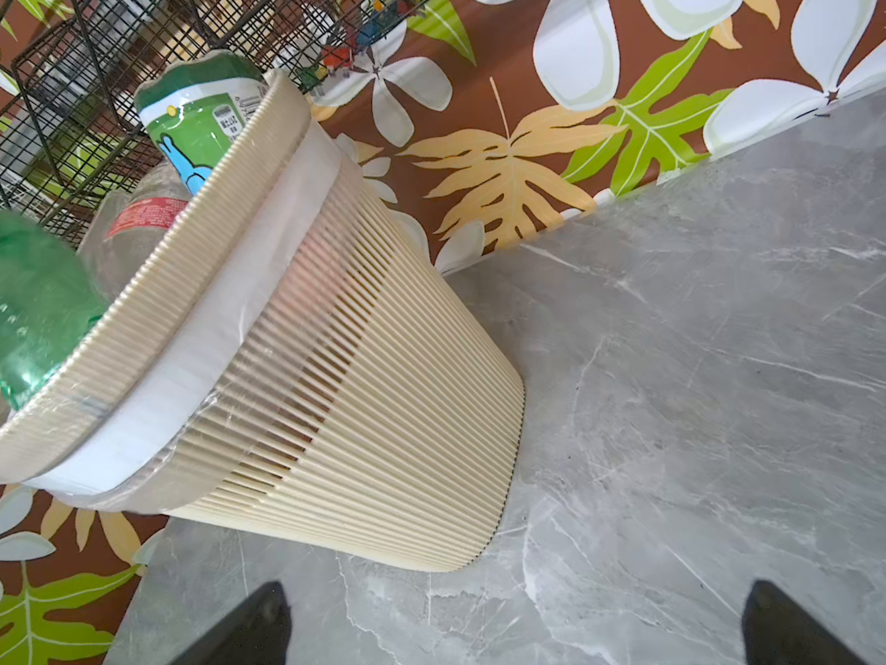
Input: Figure out if the end effector must move up or down in its own image frame to point at the red label at (152, 213).
Output: up
Input: Is the red label at (152, 213) to the gripper's left or to its right?
Output: left
Input: What's the camera depth reading for the red label at (152, 213) (millimetres)? Roughly is fine.
Output: 232
